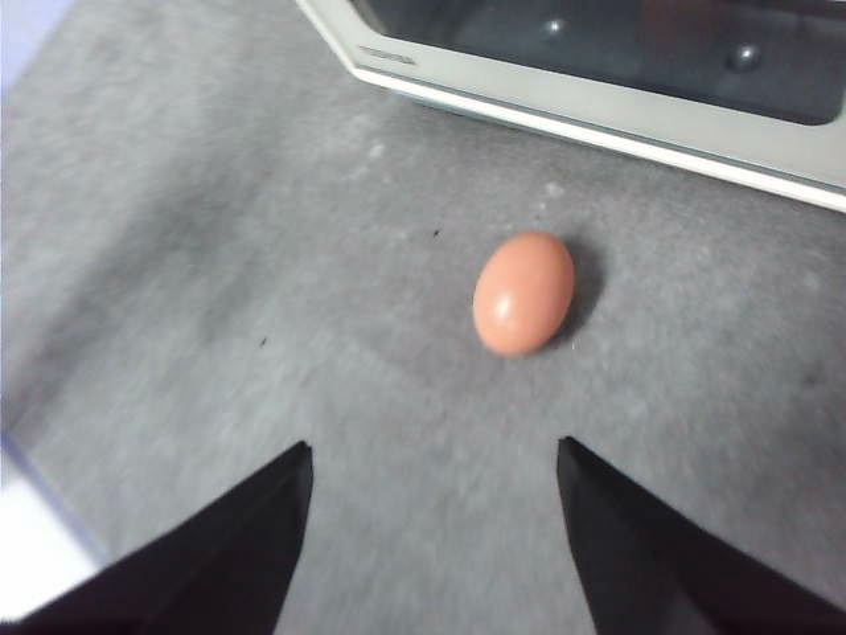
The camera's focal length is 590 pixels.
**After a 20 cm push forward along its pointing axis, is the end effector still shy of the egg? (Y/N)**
N

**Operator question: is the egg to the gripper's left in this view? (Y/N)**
N

